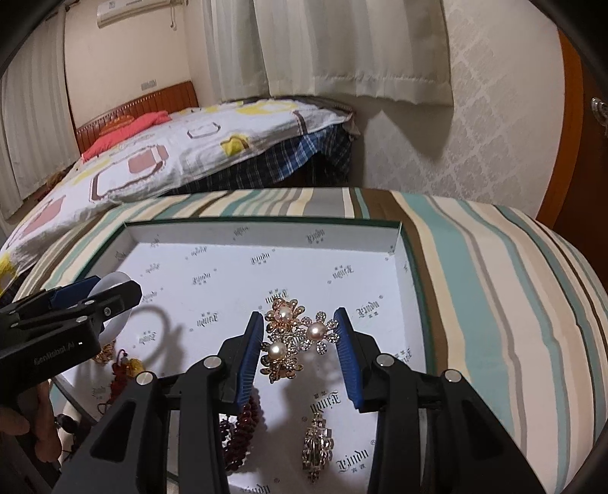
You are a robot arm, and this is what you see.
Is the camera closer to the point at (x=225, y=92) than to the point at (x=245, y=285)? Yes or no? no
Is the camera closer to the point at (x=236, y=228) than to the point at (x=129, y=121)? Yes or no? yes
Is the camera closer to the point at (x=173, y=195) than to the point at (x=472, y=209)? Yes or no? no
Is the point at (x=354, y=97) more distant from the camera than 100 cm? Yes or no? no
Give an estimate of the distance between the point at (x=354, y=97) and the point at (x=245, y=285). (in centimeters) 82.9 cm
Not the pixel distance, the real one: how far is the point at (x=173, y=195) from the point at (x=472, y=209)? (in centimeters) 67.4 cm
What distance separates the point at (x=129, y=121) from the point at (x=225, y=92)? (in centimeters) 110.9 cm
